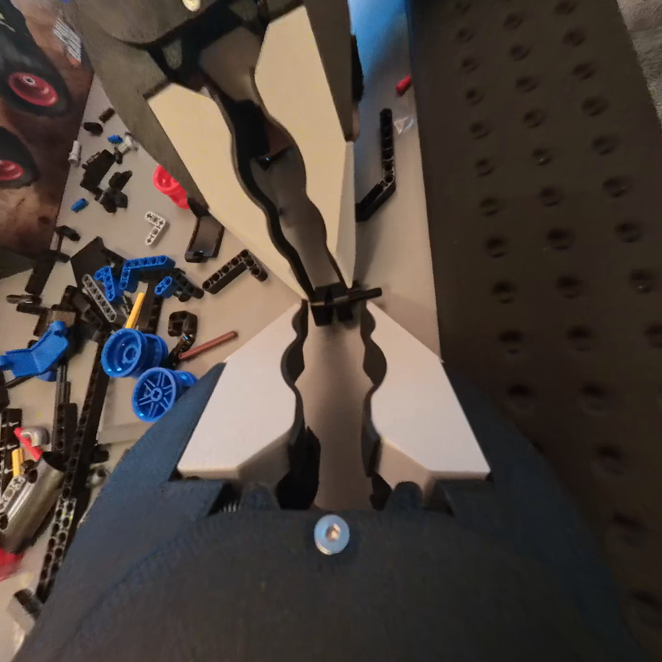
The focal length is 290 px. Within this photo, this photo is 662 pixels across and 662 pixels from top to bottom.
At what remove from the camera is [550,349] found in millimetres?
113

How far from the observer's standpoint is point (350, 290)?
15.3 cm

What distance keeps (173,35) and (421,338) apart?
15.3cm

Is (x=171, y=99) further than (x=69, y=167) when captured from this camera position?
No

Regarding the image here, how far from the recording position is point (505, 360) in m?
0.117

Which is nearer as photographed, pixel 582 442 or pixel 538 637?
pixel 538 637

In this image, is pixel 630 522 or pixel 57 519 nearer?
pixel 630 522

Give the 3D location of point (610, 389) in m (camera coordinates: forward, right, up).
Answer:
(0.104, 0.102, -0.022)

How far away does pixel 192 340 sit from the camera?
0.187 metres

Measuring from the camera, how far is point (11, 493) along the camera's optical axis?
0.193 metres

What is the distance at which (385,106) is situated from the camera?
0.623 ft

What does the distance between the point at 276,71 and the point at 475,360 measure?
0.442ft

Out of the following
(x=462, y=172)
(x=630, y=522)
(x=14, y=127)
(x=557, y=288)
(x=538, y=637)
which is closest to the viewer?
(x=538, y=637)

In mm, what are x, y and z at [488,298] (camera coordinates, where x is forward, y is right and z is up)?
(125, 69, 14)

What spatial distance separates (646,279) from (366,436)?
0.416 feet

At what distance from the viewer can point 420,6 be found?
0.584 feet

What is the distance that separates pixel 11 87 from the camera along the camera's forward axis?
0.241 meters

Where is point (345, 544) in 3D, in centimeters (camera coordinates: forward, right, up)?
(4.8, 0.2, -3.6)

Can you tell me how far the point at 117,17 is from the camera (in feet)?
0.320

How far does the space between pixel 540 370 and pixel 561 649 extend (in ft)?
0.311

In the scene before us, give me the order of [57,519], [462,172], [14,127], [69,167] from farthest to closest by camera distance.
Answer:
1. [69,167]
2. [14,127]
3. [57,519]
4. [462,172]

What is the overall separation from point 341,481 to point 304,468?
2.0 centimetres

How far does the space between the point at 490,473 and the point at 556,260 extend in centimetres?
10.3
